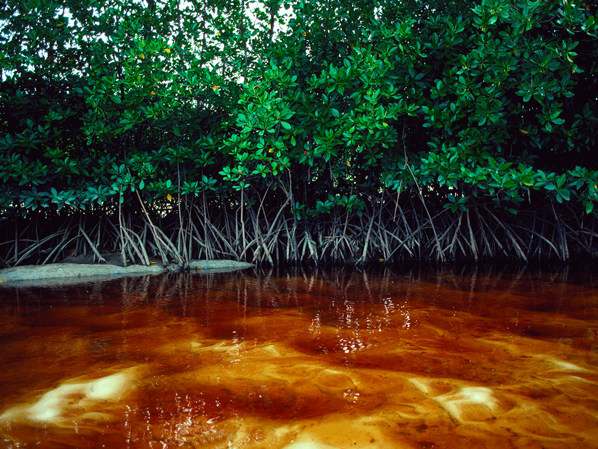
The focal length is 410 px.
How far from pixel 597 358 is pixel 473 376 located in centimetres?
71

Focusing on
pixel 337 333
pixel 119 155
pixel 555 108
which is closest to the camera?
pixel 337 333

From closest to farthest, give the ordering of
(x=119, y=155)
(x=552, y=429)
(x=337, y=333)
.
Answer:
(x=552, y=429)
(x=337, y=333)
(x=119, y=155)

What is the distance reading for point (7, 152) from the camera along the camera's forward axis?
513 centimetres

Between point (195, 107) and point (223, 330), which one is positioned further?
point (195, 107)

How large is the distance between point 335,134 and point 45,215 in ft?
15.6

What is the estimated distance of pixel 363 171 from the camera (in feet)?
20.4

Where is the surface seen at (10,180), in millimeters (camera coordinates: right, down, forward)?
(-3894, -598, 5640)

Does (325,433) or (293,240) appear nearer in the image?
(325,433)

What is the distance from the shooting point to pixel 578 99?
4871mm

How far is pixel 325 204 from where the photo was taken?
5831mm

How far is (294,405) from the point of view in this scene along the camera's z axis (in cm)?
164

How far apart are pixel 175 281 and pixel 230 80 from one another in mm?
3020

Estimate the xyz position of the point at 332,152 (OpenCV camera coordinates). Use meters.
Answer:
(0.40, -0.87, 4.88)

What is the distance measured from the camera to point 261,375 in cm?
193

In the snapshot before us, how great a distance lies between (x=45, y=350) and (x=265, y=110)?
3.31 metres

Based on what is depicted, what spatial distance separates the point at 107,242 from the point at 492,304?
5570 mm

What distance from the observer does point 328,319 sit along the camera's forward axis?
2.86 m

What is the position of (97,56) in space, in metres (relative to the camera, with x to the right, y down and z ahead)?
(-2.58, -2.15, 5.30)

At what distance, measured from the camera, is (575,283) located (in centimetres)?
398

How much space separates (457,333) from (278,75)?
11.6ft

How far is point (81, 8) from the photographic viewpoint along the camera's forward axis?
5.54 m

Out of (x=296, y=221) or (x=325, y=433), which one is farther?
(x=296, y=221)
